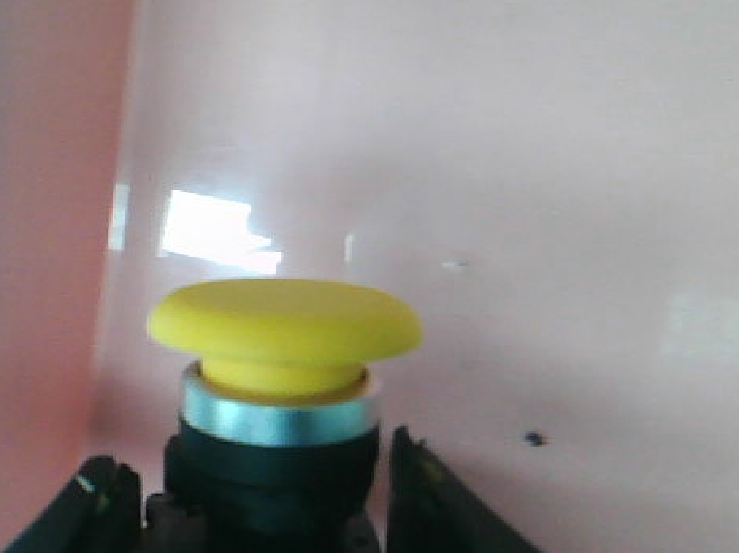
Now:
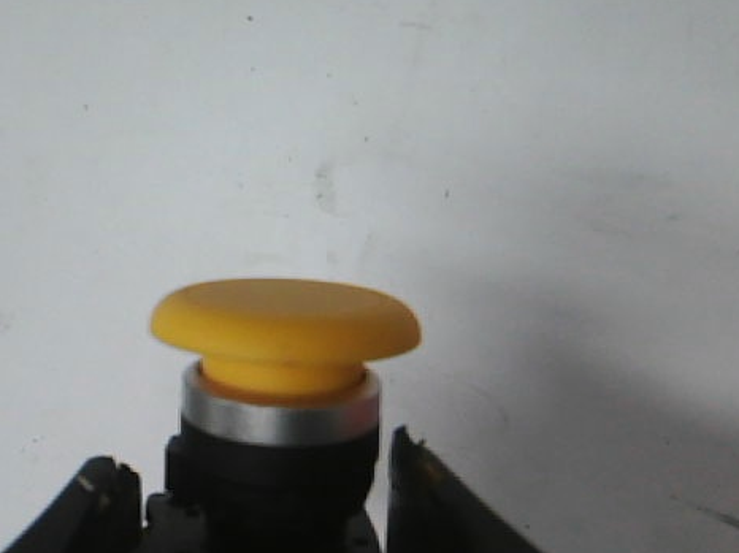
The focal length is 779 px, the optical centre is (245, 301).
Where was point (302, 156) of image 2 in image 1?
out of view
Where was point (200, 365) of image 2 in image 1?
moved
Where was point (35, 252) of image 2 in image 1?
out of view
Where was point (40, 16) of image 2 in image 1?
out of view
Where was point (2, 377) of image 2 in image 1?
out of view
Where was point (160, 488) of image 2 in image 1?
on the gripper
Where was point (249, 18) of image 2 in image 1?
out of view
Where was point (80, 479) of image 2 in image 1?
on the gripper
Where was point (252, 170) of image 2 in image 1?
out of view
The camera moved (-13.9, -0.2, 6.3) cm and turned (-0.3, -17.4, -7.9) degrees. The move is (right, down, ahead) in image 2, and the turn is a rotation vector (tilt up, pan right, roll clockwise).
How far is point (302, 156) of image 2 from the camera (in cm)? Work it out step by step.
Match in image 1: out of view, so can't triangulate
Estimated depth ≈ 24.6 cm
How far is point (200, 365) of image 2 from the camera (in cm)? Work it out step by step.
Match in image 1: it moved, so can't triangulate
Estimated depth ≈ 10.6 cm
